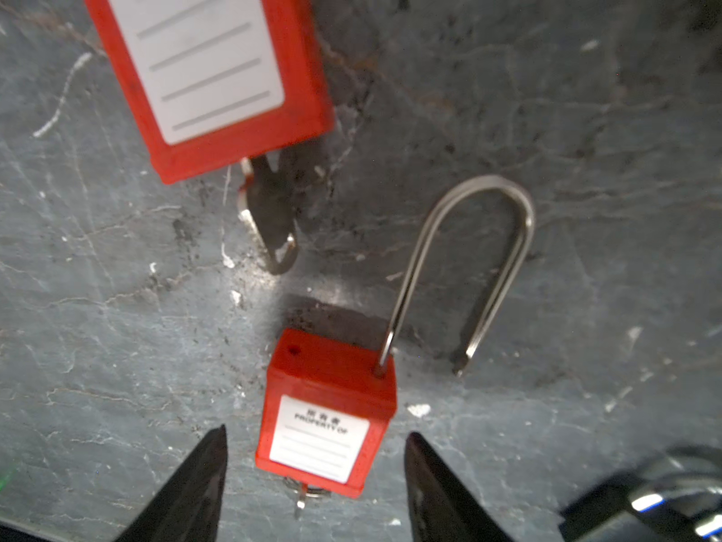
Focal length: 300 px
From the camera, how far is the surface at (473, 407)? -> I'd estimate 0.113 meters.
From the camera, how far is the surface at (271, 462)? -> I'd estimate 0.102 meters.
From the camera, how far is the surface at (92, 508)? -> I'd estimate 0.174 meters.
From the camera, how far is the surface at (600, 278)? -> I'd estimate 0.090 meters.
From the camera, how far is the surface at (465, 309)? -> I'd estimate 0.096 meters.
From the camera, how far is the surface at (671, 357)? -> I'd estimate 0.100 meters.
